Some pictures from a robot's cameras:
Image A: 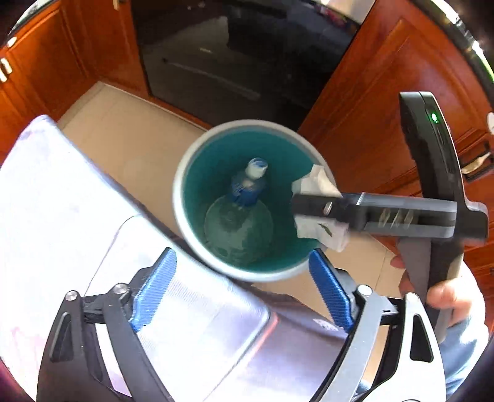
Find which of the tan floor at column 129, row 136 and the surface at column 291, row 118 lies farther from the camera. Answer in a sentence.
I'd go with the tan floor at column 129, row 136.
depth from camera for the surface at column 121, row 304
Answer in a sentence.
I'd estimate 2.4 in.
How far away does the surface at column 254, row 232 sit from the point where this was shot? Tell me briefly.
Looks like 18.8 in.
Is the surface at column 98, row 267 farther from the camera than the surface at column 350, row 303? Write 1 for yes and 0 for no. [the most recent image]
1
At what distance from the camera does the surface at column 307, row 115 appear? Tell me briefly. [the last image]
16.7 in.
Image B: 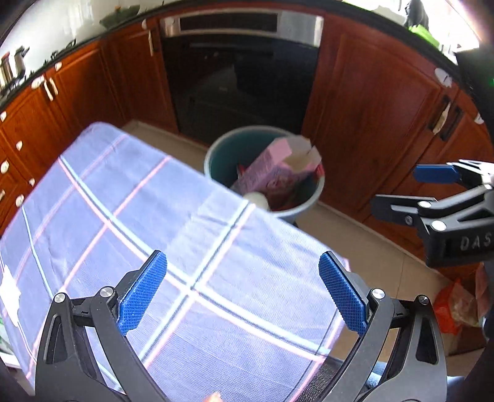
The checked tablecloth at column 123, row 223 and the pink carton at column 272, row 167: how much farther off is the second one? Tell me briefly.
Approximately 3.9 in.
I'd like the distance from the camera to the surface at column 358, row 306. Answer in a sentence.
The camera is 2.4 in from the surface at column 358, row 306.
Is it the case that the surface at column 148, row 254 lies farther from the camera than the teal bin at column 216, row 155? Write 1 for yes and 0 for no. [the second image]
0
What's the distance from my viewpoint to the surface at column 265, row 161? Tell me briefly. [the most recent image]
About 13.0 in.
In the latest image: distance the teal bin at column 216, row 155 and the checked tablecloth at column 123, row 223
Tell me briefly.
9.2 in or so.
